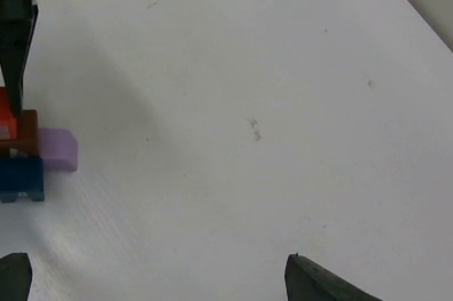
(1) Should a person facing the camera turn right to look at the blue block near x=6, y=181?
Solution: yes
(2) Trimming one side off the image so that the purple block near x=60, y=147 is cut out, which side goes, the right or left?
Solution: left
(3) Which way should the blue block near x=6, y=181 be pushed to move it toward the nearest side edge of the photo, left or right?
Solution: left
